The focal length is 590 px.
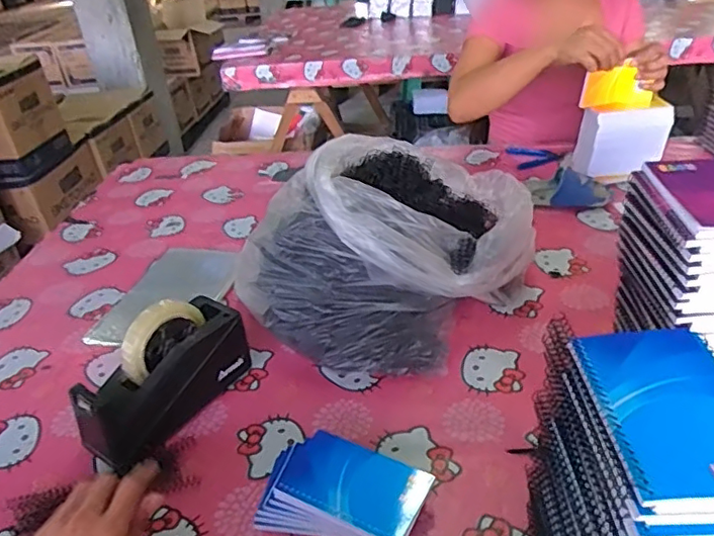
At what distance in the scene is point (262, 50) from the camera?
8.487 ft

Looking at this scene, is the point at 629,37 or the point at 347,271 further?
the point at 629,37

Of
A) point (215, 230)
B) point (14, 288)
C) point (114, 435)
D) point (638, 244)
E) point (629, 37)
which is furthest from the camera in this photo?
point (629, 37)

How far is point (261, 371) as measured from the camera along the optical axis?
77.3 cm

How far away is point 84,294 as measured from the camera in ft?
3.234

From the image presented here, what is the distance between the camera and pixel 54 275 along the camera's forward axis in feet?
3.371

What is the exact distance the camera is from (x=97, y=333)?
2.853 feet

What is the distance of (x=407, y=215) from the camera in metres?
0.737

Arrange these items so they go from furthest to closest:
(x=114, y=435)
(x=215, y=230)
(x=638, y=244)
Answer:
(x=215, y=230) > (x=114, y=435) > (x=638, y=244)

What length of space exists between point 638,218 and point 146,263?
83.4 cm

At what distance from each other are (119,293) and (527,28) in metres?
1.050

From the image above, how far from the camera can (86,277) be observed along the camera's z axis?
3.366 ft

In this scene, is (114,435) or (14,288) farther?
(14,288)

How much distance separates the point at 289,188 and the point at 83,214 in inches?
27.39

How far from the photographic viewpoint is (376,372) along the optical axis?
73.8 cm

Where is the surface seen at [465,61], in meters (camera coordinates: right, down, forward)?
(0.234, -0.445, 1.259)

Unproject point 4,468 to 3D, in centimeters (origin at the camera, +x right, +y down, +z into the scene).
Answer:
(-40.5, 23.1, 67.3)

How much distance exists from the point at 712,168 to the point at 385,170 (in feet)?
1.215

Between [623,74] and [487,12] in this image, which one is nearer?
[623,74]

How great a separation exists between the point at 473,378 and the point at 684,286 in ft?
1.035

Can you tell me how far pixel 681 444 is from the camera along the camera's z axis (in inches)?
12.98

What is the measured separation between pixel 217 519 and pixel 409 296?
0.334 meters

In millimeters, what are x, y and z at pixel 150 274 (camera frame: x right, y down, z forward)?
(-360, 11, 1020)
